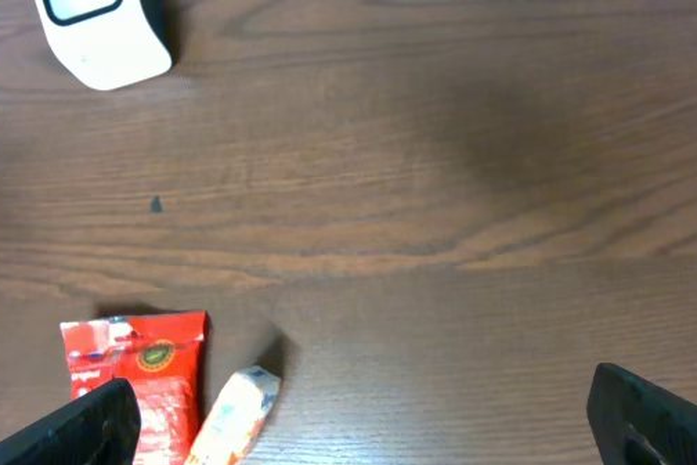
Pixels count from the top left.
1. In image terms, is the packet located at (137, 348) left of the end effector? Reply YES or NO.
YES
2. Along the gripper's pointing direction, would the packet located at (137, 348) lie beyond a 300 mm advance? Reply YES or NO.
NO
